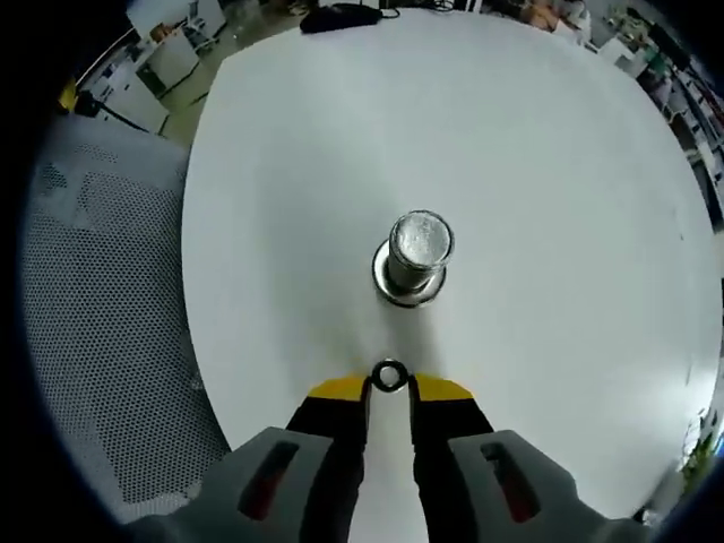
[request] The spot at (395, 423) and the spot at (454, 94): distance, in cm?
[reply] around 25.9 cm
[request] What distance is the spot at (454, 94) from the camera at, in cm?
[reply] around 16.2 cm
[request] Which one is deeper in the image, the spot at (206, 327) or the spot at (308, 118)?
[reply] the spot at (308, 118)
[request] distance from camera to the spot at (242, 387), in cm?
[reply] around 12.8 cm
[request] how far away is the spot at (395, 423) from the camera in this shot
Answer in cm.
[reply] around 12.2 cm
